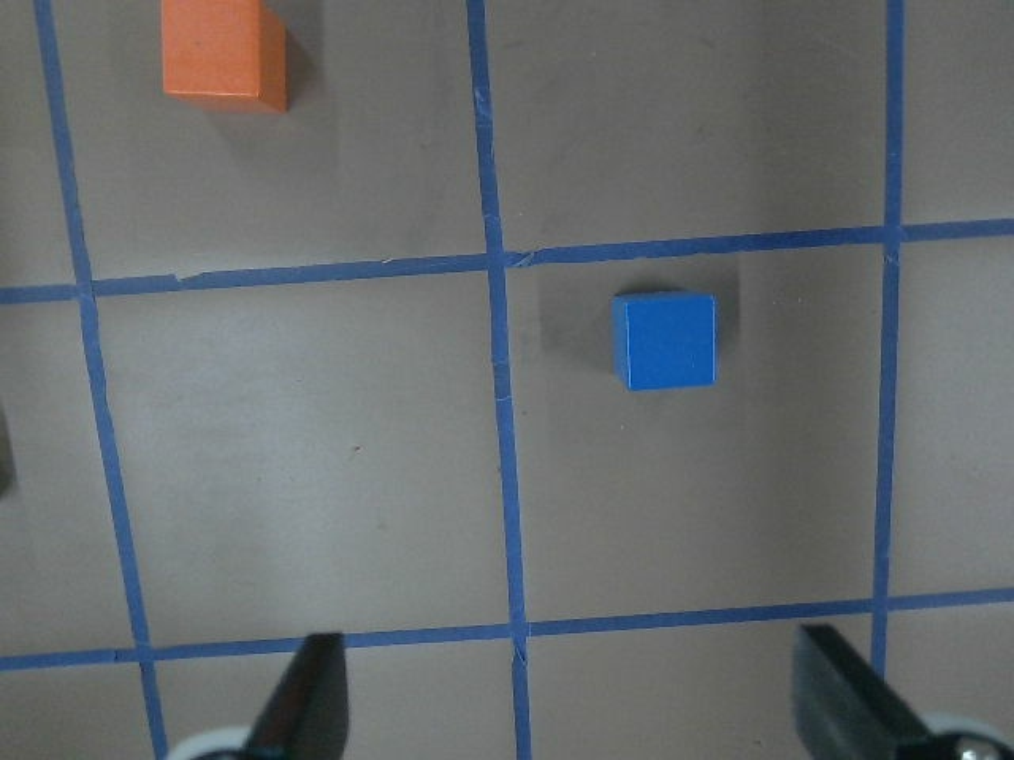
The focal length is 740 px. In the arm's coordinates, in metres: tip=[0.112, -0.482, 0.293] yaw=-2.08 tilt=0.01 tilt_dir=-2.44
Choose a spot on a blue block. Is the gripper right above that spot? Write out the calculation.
Blue block: pixel (663, 331)
Spot straight below the gripper: (525, 418)
Gap right in the image: about 0.073 m
Gap up in the image: about 0.054 m
Image right, in the arm's axes = (cos(yaw), sin(yaw)) = (cos(-2.08), sin(-2.08)) = (-0.487, -0.873)
Image up, in the arm's axes = (-sin(yaw), cos(yaw)) = (0.873, -0.487)
Move = gap right * image right + gap up * image up = 0.073 * (-0.487, -0.873) + 0.054 * (0.873, -0.487) = (0.012, -0.090) m
Goal = tip + move = (0.112, -0.482) + (0.012, -0.090) = (0.124, -0.572) m
Distance to move = sqrt(0.012^2 + (-0.090)^2) = 0.091 m
Lined up (within 0.02 m)? 0.091 >= 0.02, so no
